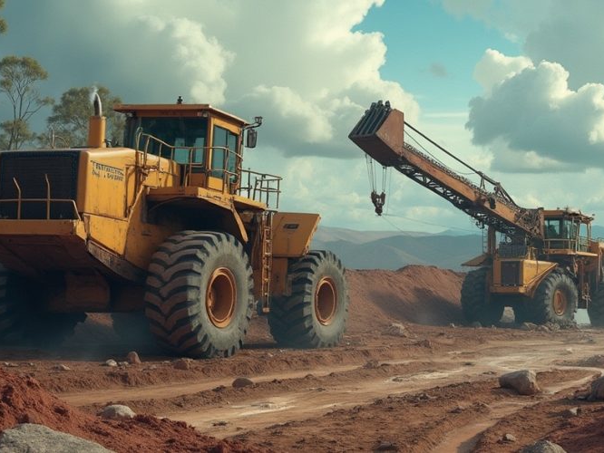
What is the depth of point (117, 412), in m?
8.645
